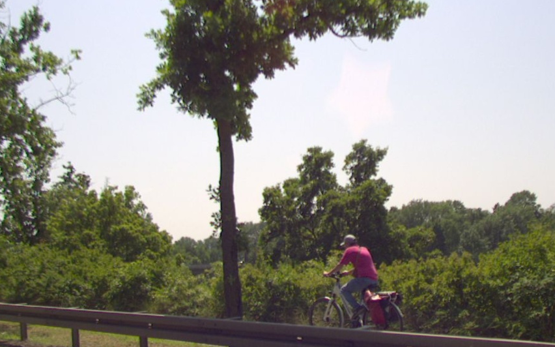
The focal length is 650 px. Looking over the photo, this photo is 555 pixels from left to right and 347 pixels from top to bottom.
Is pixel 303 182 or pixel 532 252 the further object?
pixel 303 182

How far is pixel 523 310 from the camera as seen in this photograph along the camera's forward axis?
31.9 ft

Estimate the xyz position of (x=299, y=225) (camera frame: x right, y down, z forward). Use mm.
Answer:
(667, 1498, 19138)

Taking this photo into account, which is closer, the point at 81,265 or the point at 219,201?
the point at 219,201

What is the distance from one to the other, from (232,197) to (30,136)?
1409cm

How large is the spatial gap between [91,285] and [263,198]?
5700mm

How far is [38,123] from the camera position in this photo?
16828mm

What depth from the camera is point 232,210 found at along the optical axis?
28.6ft

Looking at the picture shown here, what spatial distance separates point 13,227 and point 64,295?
1000cm

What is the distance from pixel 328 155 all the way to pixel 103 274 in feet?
24.7

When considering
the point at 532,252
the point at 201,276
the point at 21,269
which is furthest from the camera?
the point at 21,269

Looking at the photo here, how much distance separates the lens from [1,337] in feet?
41.4

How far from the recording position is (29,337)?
487 inches

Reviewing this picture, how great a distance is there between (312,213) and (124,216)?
323 inches

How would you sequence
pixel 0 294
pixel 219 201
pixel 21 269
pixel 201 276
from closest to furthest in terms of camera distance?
pixel 219 201, pixel 201 276, pixel 0 294, pixel 21 269

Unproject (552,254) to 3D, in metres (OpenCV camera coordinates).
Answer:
(4.10, 1.16, 9.48)

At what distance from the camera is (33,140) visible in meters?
17.7

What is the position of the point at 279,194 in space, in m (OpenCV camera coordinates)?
(0.06, 0.66, 20.21)

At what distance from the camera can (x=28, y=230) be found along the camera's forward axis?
28.6m

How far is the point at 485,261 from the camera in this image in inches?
434

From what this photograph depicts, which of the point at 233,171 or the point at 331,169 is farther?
the point at 331,169

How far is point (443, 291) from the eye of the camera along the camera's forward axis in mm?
9850

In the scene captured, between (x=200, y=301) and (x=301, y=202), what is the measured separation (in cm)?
606
